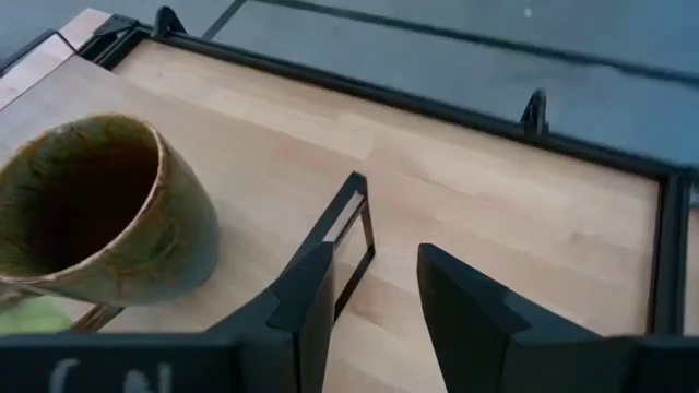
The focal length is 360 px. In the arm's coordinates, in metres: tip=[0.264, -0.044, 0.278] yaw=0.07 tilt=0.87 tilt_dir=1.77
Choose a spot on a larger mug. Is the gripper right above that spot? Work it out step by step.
Larger mug: at (129, 192)
Where the gripper would land: (403, 350)
Gap right in the image ≈ -0.169 m
Gap up in the image ≈ 0.078 m
Image right, in the arm's axes = (cos(yaw), sin(yaw)) = (cos(0.07), sin(0.07)) = (0.998, 0.070)
Image up, in the arm's axes = (-sin(yaw), cos(yaw)) = (-0.070, 0.998)
Move = gap right × image right + gap up × image up = -0.169 × (0.998, 0.070) + 0.078 × (-0.070, 0.998) = (-0.174, 0.066) m
Goal = tip + move = (0.264, -0.044) + (-0.174, 0.066) = (0.090, 0.022) m
Distance to move = √((-0.174)² + 0.066²) = 0.186 m
Lined up (within 0.02 m)? 0.186 ≥ 0.02, so no
